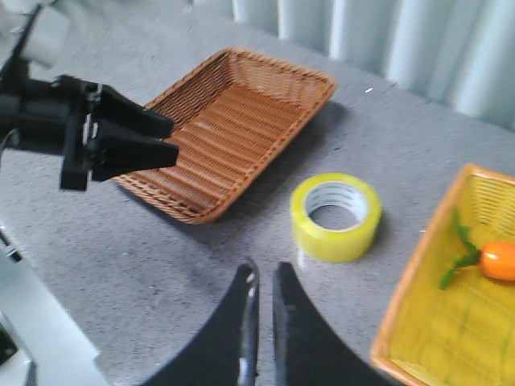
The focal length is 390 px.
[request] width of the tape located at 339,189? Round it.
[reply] ~11 centimetres
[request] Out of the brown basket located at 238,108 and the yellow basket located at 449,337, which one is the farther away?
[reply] the brown basket
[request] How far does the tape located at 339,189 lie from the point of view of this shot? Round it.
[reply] ~53 centimetres
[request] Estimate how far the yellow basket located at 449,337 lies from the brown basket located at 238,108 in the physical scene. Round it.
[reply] ~47 centimetres
